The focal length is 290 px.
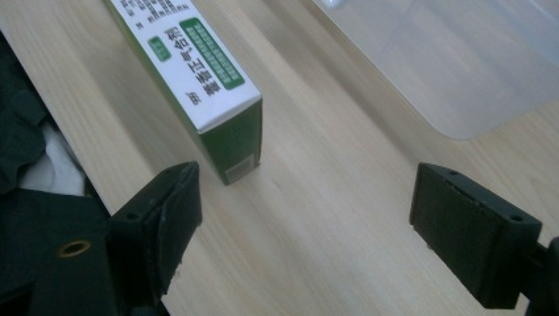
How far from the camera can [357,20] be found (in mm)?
225

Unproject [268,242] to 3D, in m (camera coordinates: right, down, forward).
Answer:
(-0.007, 0.052, 0.176)

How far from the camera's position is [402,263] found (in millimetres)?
181

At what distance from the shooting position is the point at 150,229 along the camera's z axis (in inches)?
2.57

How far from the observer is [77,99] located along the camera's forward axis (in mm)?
192

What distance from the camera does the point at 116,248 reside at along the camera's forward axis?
2.52 inches

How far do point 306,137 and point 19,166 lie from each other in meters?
0.25

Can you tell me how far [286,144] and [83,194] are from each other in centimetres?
18.6

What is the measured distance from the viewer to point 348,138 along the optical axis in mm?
204

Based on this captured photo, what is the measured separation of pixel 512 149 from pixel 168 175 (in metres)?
0.25

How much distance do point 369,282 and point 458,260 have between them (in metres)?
0.11

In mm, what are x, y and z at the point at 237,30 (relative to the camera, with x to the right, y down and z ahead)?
(-32, -99, 223)

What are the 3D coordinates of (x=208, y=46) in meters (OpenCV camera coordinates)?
(-0.026, -0.042, 0.108)

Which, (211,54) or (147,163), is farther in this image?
(147,163)

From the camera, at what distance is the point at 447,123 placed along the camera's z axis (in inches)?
8.26

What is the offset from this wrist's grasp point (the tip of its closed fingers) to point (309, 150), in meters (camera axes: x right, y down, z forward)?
(0.012, -0.011, 0.086)

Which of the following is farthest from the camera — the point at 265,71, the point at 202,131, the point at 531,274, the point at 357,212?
the point at 265,71

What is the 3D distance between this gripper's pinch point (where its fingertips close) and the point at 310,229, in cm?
8.0

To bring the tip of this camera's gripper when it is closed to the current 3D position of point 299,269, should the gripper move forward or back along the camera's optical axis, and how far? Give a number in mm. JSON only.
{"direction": "forward", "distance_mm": 61}

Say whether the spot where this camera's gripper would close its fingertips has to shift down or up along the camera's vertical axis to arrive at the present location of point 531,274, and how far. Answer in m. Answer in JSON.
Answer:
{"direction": "down", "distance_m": 0.020}

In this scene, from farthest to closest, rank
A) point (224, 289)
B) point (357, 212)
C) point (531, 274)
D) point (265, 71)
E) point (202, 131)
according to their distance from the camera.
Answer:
point (265, 71) → point (357, 212) → point (224, 289) → point (202, 131) → point (531, 274)

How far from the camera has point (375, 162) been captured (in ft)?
0.66

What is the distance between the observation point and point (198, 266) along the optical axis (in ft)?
0.55

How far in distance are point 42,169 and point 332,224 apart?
0.841 feet

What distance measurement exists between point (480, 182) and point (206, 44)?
20.8 centimetres

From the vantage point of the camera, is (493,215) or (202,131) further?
(202,131)

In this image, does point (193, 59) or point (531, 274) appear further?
point (193, 59)
